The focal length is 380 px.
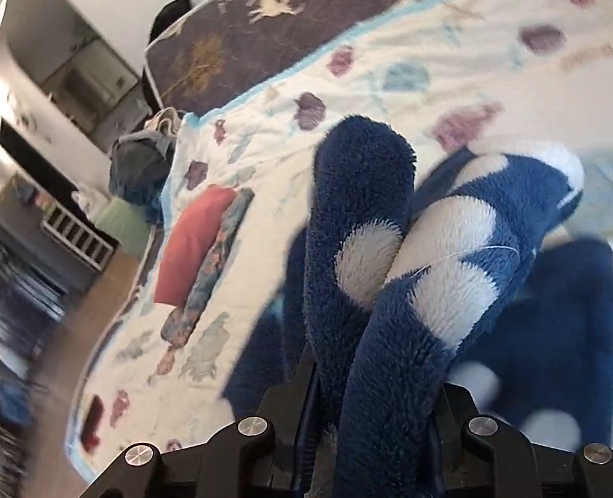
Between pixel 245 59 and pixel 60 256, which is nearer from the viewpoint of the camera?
pixel 245 59

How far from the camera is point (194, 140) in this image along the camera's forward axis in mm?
1286

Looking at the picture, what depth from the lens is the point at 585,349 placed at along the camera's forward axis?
0.167m

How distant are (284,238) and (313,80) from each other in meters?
0.551

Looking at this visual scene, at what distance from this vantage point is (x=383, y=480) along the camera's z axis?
0.070 m

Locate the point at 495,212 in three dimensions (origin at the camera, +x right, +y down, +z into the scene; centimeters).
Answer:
(5.2, -1.0, 9.6)

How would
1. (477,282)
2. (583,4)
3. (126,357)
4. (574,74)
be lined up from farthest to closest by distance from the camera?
(126,357), (583,4), (574,74), (477,282)

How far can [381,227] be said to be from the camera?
3.88 inches

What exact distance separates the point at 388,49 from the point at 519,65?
0.996 ft

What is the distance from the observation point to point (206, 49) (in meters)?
1.276

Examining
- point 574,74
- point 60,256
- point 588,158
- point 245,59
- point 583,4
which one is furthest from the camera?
point 60,256

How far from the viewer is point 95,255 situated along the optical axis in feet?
12.857

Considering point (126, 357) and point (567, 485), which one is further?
point (126, 357)

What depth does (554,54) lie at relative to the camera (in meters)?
0.467

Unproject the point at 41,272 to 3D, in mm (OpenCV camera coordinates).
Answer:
(-3193, 244, 3767)

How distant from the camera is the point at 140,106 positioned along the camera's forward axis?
3.370m

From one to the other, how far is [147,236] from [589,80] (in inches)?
55.92

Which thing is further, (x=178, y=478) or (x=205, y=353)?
(x=205, y=353)

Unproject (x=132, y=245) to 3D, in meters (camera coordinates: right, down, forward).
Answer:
(-0.689, -0.016, 1.406)

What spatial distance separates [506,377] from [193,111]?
1.436 m

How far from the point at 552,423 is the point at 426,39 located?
29.47 inches

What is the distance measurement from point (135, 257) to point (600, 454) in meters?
1.586

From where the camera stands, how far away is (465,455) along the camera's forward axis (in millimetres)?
67
